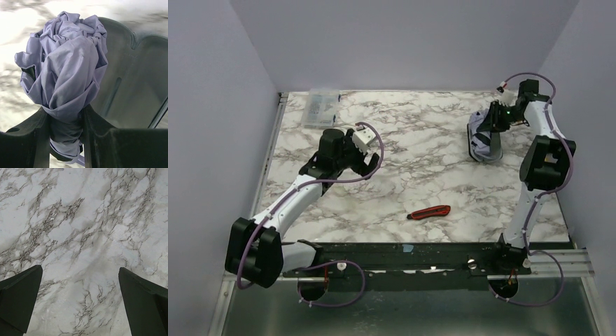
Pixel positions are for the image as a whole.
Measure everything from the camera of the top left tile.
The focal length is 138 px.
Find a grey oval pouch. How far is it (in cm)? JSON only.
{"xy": [136, 80], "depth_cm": 18.9}
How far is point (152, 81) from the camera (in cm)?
18.0
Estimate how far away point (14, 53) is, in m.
0.315
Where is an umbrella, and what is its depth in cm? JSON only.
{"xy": [66, 70], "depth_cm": 9.6}
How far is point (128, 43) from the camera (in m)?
0.186
